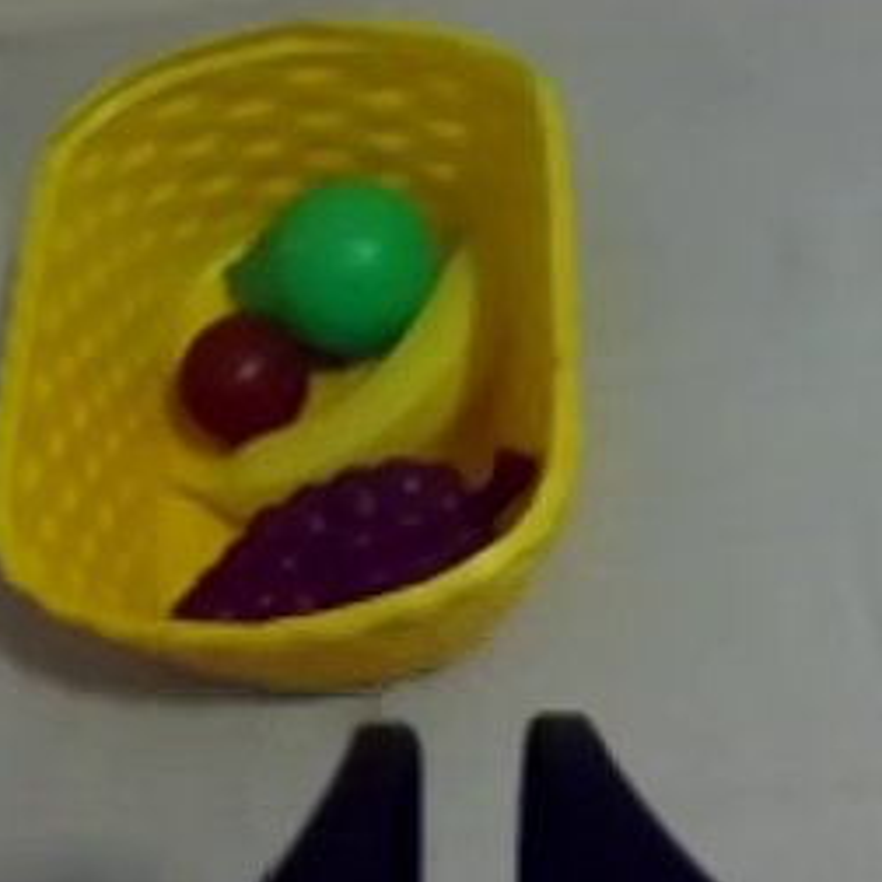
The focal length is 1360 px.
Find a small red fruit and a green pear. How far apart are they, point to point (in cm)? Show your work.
Small red fruit: pixel (239, 376), depth ≈ 50.4 cm
Green pear: pixel (341, 264), depth ≈ 50.2 cm
Gap in the image plane ≈ 5.6 cm
Depth gap = 50.4 − 50.2 = 0.2 cm
Distance = √(gap in the image plane² + depth gap²) = √(5.6² + 0.2²) = 5.6 cm
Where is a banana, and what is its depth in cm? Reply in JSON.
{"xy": [411, 379], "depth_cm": 49.5}
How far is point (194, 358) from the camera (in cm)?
51.2
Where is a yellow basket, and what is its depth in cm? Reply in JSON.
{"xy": [50, 386], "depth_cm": 46.9}
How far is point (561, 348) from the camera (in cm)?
43.1
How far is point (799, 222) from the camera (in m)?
0.544
